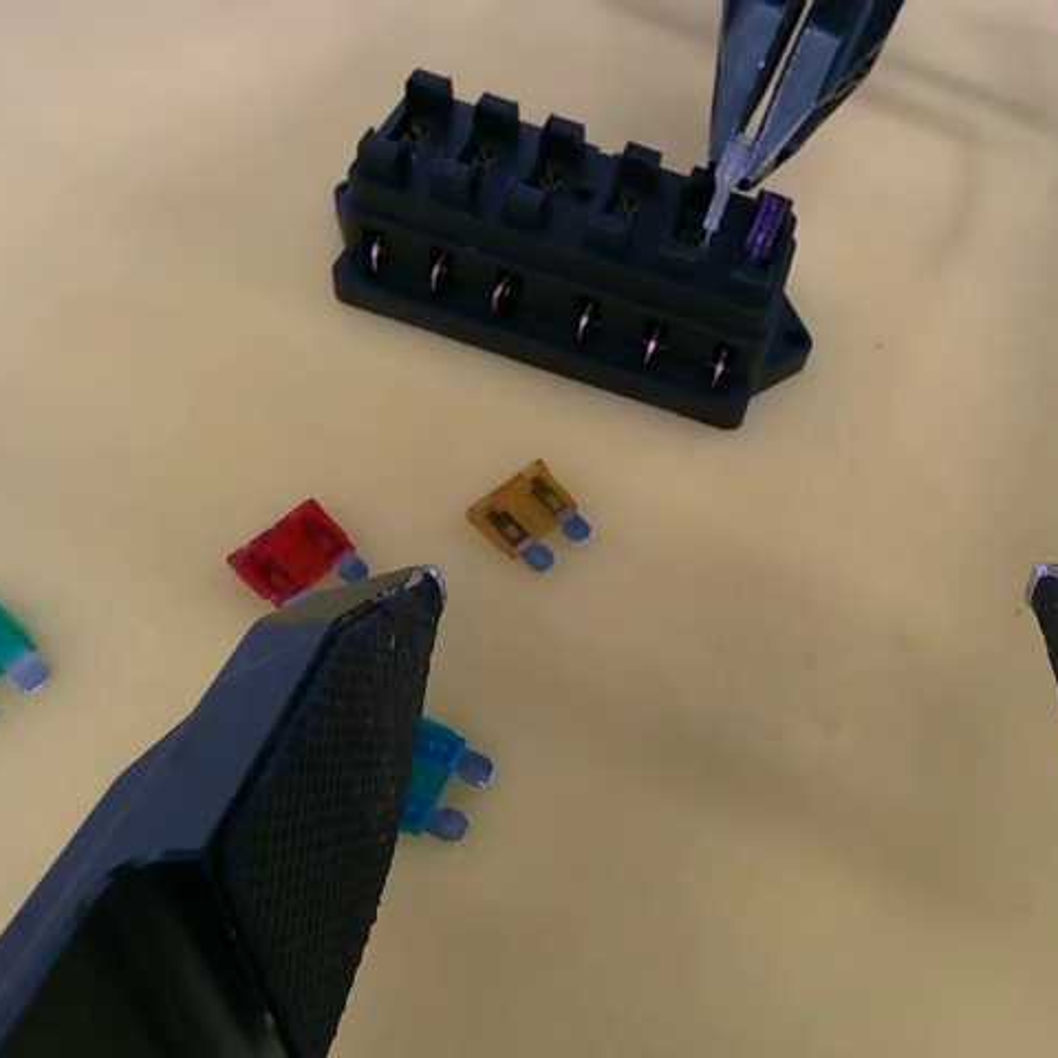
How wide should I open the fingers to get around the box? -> approximately 0.047 m
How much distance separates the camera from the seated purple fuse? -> approximately 0.173 m
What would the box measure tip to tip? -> approximately 0.102 m
